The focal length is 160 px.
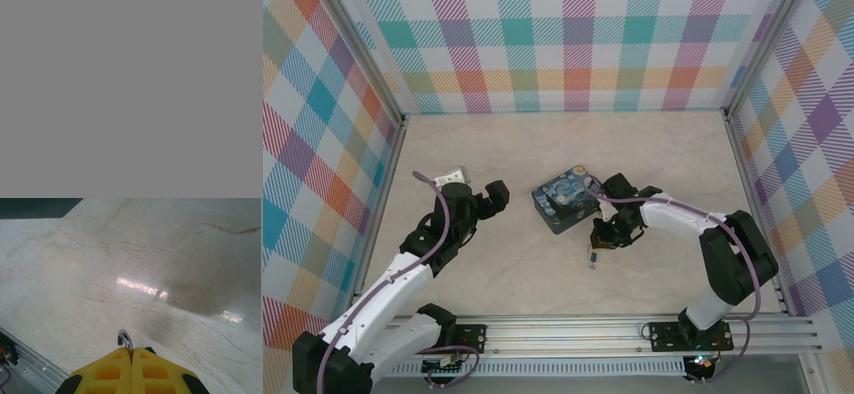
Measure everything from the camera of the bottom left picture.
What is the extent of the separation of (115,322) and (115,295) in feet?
0.098

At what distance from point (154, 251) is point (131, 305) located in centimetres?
4.9

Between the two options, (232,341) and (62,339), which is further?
(62,339)

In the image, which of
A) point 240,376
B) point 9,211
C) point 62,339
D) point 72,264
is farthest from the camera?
point 62,339

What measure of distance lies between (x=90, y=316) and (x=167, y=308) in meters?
0.084

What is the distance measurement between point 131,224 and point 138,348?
78mm

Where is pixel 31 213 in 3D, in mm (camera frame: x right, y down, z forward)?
(-61, -52, 100)

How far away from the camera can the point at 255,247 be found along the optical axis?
79mm

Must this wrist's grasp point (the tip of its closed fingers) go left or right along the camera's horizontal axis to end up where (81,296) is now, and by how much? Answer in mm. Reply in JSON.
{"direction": "left", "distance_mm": 49}

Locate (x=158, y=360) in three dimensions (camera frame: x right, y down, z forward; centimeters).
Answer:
(1.4, 3.0, 7.5)

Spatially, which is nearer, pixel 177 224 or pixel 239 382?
pixel 177 224

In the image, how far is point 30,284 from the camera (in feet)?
0.656

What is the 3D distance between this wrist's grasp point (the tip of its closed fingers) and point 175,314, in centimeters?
4.6

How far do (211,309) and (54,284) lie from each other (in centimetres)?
15.4

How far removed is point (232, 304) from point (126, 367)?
7.3cm

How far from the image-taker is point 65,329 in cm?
20.1

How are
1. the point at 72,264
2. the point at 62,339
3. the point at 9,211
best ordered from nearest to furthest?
the point at 9,211 → the point at 72,264 → the point at 62,339

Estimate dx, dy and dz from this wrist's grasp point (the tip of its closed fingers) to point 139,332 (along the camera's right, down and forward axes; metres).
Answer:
(0.008, -0.003, 0.048)

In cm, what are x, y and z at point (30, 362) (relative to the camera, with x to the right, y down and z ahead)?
(-19.9, 13.4, 32.3)

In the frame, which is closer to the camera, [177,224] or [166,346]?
[177,224]

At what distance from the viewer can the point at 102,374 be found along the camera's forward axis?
0.073 meters

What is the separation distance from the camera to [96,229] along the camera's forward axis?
0.392 feet

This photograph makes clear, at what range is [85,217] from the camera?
0.120 meters

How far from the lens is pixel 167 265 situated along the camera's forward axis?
0.342 feet

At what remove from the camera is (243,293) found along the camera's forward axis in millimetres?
89

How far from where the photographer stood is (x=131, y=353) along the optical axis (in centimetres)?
8.3

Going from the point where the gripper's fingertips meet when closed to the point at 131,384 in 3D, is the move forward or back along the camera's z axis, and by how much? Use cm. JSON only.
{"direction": "back", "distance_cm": 3.5}
